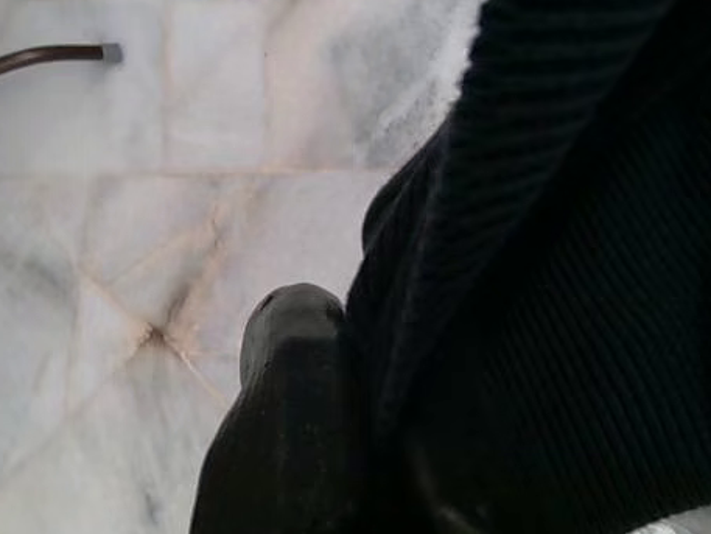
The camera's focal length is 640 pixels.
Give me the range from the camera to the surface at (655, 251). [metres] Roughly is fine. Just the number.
0.07
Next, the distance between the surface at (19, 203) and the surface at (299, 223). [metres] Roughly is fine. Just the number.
0.40
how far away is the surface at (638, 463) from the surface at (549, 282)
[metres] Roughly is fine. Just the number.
0.02
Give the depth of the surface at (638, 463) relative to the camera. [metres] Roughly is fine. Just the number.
0.07
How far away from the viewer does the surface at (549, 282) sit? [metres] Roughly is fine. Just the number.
0.08
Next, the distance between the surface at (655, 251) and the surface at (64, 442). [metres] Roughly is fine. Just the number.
0.82
